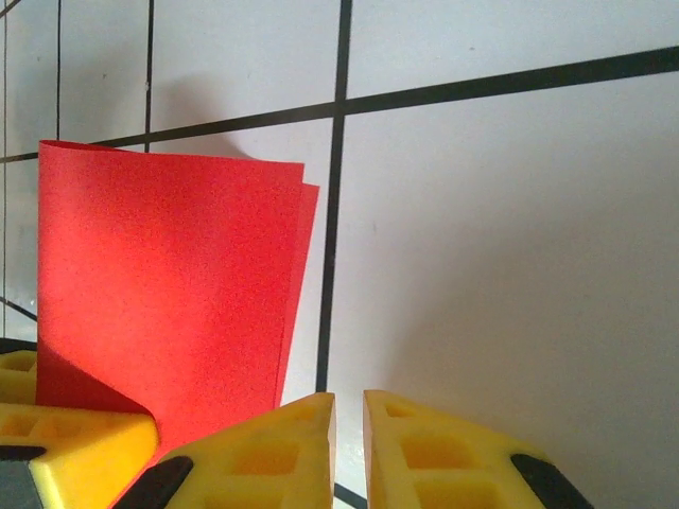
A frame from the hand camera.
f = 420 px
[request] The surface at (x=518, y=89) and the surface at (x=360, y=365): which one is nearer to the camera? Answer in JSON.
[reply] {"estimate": "surface at (x=518, y=89)"}
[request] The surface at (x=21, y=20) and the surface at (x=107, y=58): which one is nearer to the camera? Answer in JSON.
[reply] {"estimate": "surface at (x=107, y=58)"}
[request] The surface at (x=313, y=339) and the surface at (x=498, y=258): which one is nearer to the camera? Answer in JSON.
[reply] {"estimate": "surface at (x=498, y=258)"}
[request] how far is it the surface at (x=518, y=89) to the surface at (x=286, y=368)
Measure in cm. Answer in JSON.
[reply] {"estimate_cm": 9.2}
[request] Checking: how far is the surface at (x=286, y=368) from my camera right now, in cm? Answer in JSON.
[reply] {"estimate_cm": 12.3}
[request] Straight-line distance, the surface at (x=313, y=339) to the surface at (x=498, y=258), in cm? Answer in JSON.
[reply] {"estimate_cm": 5.4}
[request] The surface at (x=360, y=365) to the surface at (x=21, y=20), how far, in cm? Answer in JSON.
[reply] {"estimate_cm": 31.4}
